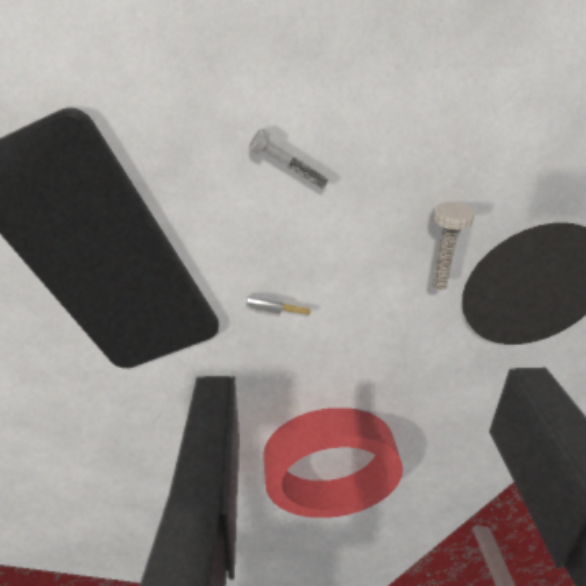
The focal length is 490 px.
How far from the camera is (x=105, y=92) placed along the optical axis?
0.205 metres

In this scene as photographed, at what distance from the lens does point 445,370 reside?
1.110 ft

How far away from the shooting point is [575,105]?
23.4cm

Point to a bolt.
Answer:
(284, 158)

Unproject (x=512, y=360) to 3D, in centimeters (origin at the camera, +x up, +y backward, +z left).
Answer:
(-4.4, -34.0, -14.7)

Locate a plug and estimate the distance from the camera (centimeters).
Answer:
(273, 306), 27.7 centimeters

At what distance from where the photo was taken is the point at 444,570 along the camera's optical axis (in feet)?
8.365

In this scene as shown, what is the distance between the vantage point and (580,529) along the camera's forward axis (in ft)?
0.315

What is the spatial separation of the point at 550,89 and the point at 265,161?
13.7 cm

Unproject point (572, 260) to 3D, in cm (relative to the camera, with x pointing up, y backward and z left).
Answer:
(2.0, -28.7, -15.9)

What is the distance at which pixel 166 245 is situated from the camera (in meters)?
0.247

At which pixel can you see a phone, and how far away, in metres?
[87, 237], 0.237 metres

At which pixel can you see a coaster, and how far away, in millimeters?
(537,283), 295 millimeters

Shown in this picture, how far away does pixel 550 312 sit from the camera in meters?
0.311

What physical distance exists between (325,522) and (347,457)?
9.4 cm

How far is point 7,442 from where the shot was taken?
335mm
